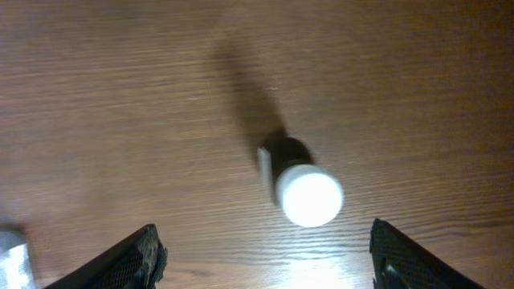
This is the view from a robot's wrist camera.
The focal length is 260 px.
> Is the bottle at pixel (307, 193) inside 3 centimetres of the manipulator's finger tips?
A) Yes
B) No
B)
